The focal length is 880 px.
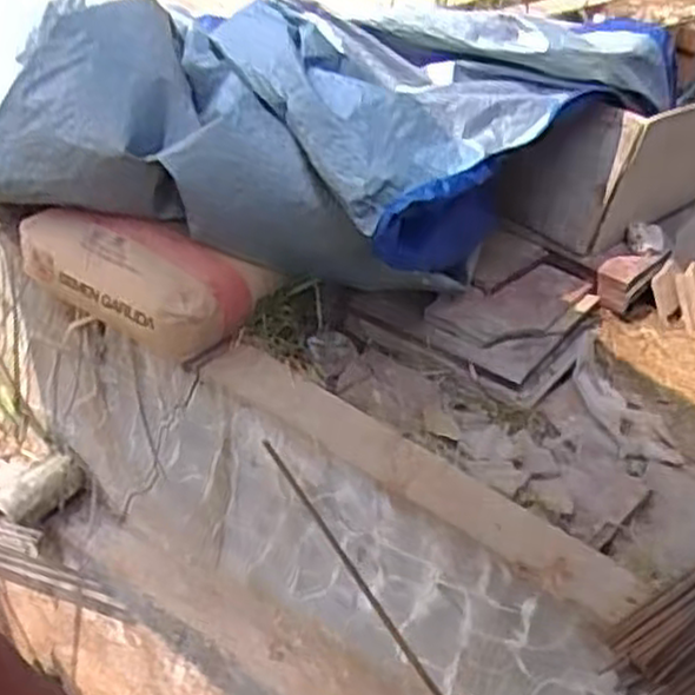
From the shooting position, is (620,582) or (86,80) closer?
(620,582)

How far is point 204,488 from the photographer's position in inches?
63.97

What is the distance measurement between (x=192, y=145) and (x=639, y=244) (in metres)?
1.03

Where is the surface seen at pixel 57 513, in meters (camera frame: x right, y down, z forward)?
(-0.589, 0.336, 1.791)

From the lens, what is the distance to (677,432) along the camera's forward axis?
5.449ft

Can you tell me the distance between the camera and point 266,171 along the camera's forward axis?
4.923 feet

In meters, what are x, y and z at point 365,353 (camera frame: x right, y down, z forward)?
(0.036, 0.013, 1.721)

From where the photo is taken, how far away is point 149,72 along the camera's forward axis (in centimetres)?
159.7

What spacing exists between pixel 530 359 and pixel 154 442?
0.73 metres

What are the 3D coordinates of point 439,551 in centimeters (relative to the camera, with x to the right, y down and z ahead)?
(14.3, 31.7, 135.2)

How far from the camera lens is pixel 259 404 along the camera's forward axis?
1.45 metres

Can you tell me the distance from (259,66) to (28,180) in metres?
0.45

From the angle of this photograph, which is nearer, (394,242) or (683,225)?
(394,242)

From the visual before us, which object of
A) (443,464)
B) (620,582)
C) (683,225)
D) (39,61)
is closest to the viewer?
(620,582)

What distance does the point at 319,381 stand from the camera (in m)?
1.56

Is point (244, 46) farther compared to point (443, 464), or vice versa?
point (244, 46)

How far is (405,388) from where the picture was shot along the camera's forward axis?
1661mm

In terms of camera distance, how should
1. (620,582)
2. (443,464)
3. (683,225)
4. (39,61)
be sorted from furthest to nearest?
1. (683,225)
2. (39,61)
3. (443,464)
4. (620,582)

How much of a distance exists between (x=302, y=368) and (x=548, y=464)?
1.524 ft

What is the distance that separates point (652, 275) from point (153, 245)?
1.10 m

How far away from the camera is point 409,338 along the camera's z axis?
1721 mm

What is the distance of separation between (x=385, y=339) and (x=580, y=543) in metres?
0.58

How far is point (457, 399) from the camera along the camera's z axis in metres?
1.64
